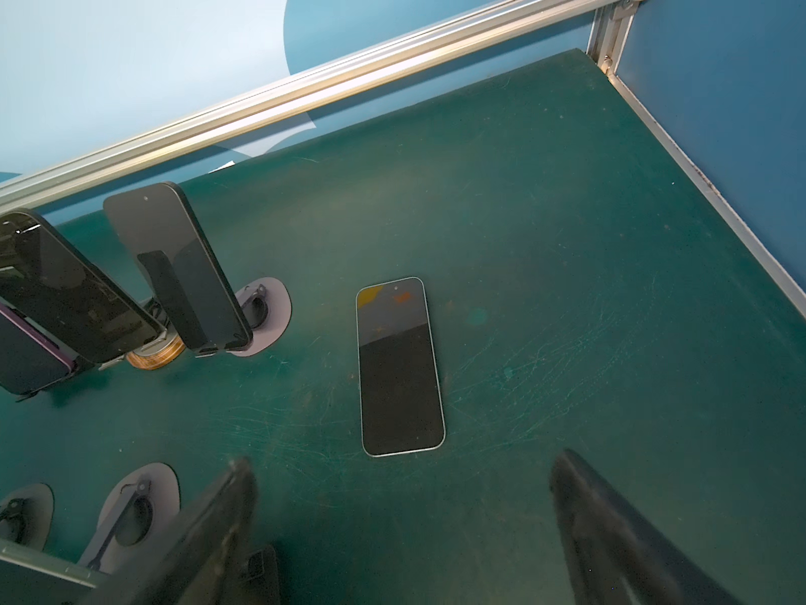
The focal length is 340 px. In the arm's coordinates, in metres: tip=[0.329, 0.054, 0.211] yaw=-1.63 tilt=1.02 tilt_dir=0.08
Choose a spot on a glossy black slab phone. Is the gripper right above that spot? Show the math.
Glossy black slab phone: pixel (12, 253)
Spot straight below the gripper: (453, 486)
Offset right in the picture ≈ -0.331 m
Offset up in the picture ≈ 0.157 m
Picture right, in the arm's axes = (cos(yaw), sin(yaw)) = (cos(-1.63), sin(-1.63)) = (-0.059, -0.998)
Picture up, in the arm's axes = (-sin(yaw), cos(yaw)) = (0.998, -0.059)
Move = offset right · picture right + offset up · picture up = -0.331 · (-0.059, -0.998) + 0.157 · (0.998, -0.059) = (0.176, 0.321) m
Target = tip + move = (0.329, 0.054) + (0.176, 0.321) = (0.505, 0.375) m
Distance to move = √(0.176² + 0.321²) = 0.366 m
Lined up (within 0.02 m)? 0.366 ≥ 0.02, so no
